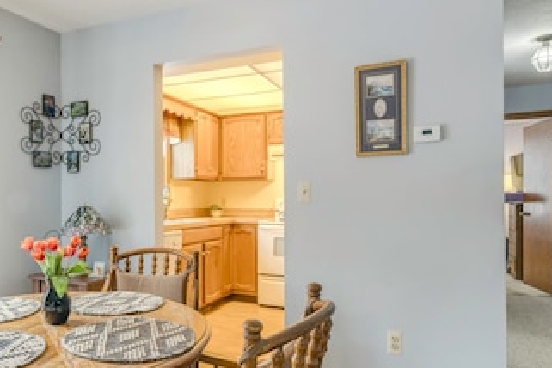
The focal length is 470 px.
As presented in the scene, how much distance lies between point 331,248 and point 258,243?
83.5 inches

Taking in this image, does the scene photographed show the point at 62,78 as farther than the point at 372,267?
Yes

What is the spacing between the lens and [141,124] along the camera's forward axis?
3.17 metres

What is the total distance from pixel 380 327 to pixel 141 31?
7.95 ft

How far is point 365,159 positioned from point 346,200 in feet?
0.82

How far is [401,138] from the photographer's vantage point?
104 inches

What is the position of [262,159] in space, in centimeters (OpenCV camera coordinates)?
(-20, -28, 533)

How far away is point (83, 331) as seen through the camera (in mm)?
1395

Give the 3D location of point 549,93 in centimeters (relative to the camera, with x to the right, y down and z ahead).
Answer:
(291, -100, 585)

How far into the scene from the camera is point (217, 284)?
4.76 m

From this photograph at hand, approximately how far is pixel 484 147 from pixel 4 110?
2853mm

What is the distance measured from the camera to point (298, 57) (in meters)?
2.83

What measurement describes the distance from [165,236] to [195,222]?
2.20ft

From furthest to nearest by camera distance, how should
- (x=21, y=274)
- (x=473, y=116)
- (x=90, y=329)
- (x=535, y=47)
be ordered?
(x=535, y=47) → (x=21, y=274) → (x=473, y=116) → (x=90, y=329)

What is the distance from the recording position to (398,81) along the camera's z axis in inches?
104

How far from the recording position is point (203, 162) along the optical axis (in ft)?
16.8

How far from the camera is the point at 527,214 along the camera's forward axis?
6.51m

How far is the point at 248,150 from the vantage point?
540 centimetres

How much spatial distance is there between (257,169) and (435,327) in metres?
3.07

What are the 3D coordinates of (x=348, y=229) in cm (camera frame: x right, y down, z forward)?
(37, 25, 274)

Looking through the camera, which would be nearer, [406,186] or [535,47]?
[406,186]

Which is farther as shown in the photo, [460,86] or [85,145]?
[85,145]

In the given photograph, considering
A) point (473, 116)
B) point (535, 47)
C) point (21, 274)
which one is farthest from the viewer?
point (535, 47)
